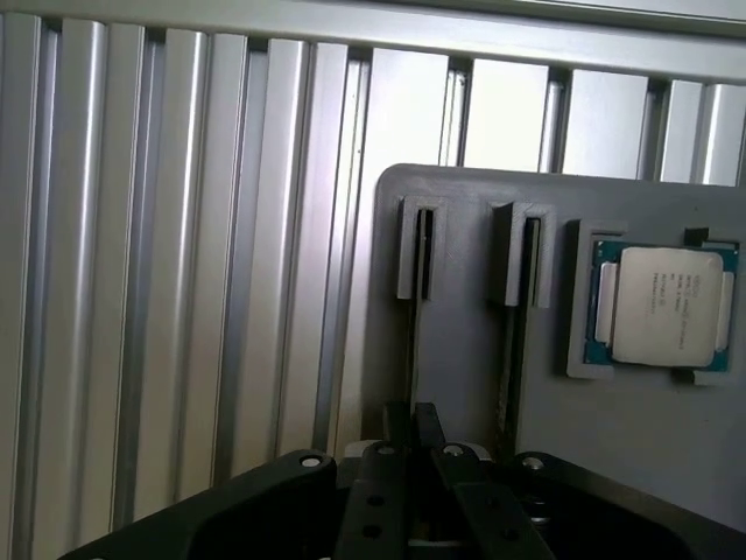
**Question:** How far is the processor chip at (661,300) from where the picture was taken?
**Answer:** 6 in.

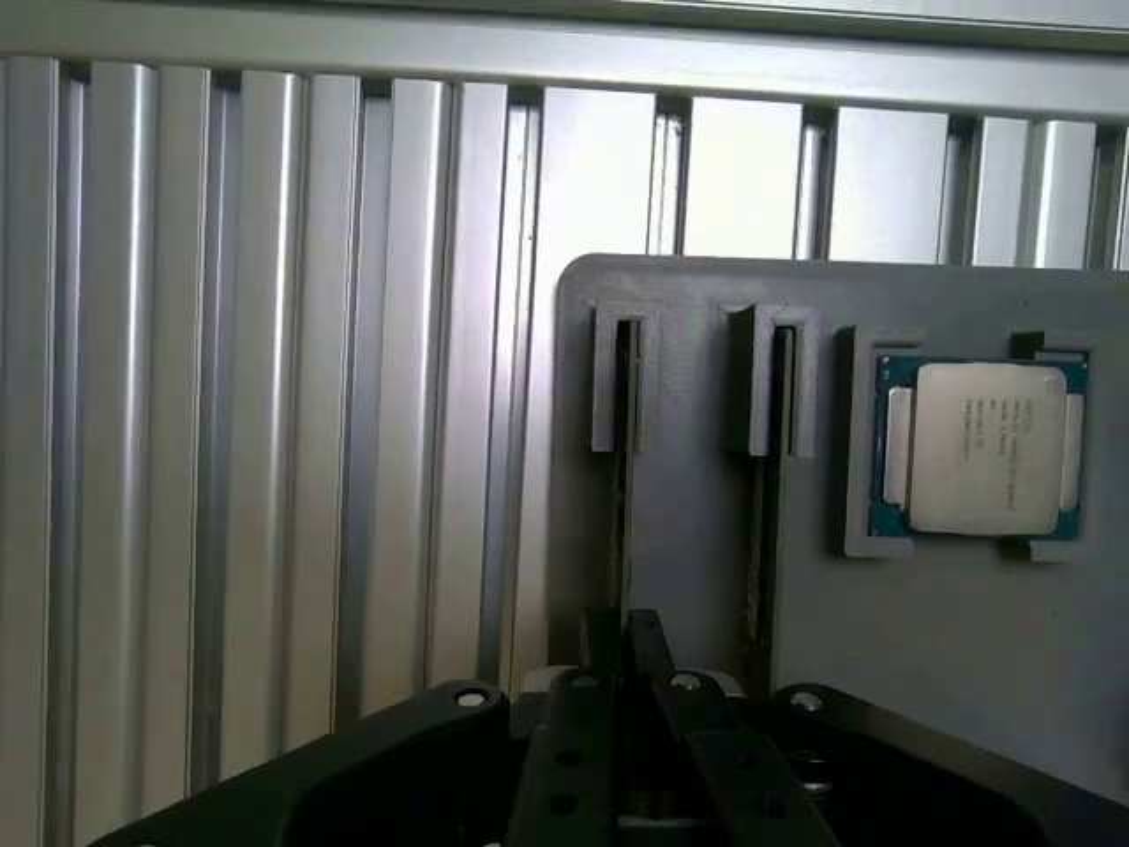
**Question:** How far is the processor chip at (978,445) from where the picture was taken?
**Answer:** 7 in.

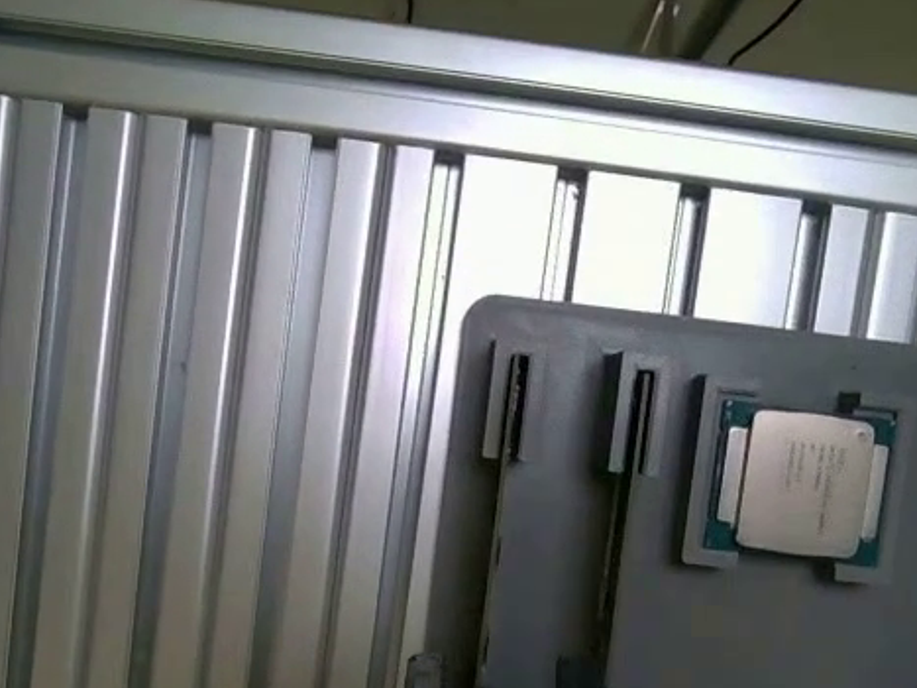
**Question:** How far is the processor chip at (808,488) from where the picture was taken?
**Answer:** 9 in.

